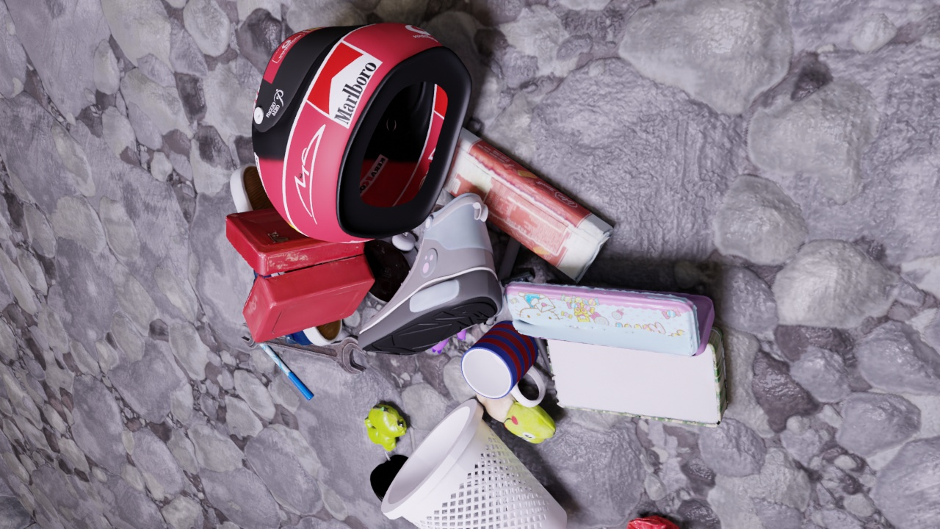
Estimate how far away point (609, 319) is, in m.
0.697
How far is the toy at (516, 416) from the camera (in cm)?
90.9
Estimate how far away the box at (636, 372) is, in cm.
79.9
